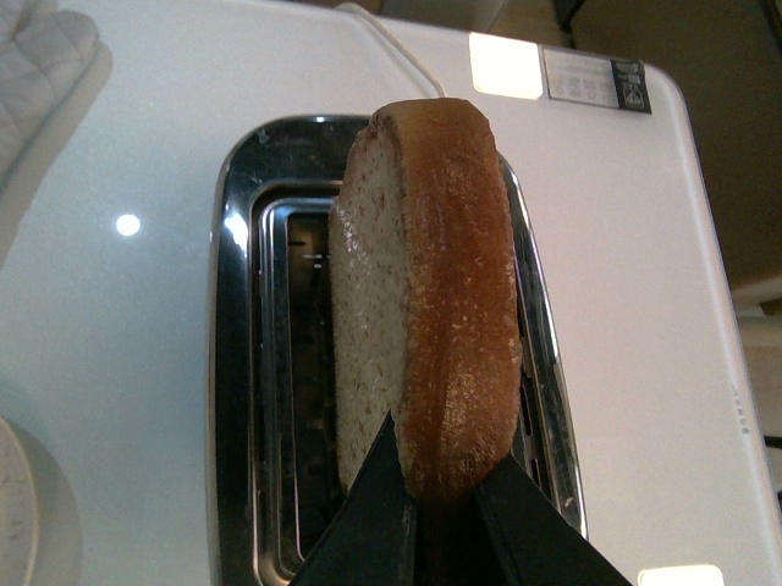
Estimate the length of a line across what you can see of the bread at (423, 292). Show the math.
Real size ≈ 6.9 cm
Edges: (416, 100), (432, 501)
Size in pixels = √((432 − 416)² + (501 − 100)²) = 401 px
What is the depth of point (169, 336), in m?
0.368
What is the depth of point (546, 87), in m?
0.538
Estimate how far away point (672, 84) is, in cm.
59.0
